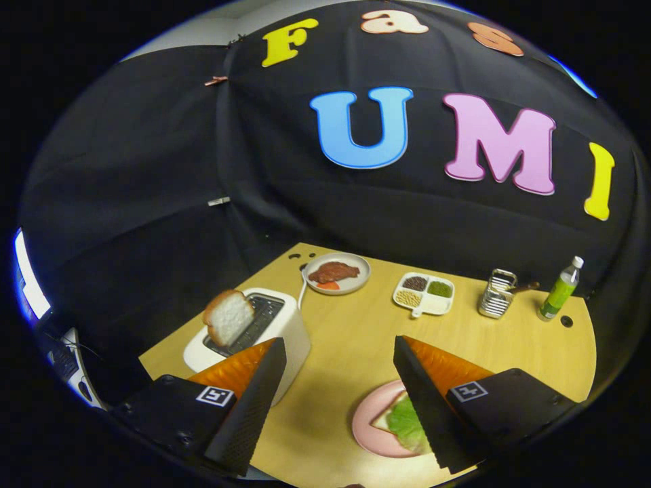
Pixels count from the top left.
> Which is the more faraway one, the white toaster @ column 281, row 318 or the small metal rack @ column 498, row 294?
The small metal rack is further.
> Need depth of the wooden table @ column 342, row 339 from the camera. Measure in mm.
The depth is 434 millimetres.
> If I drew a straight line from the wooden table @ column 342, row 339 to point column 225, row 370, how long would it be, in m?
The distance is about 0.388 metres.
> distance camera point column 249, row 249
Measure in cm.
About 101.4 centimetres.
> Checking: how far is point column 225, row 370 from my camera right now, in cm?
It's 9.2 centimetres away.
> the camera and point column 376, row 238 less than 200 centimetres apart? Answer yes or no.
Yes.
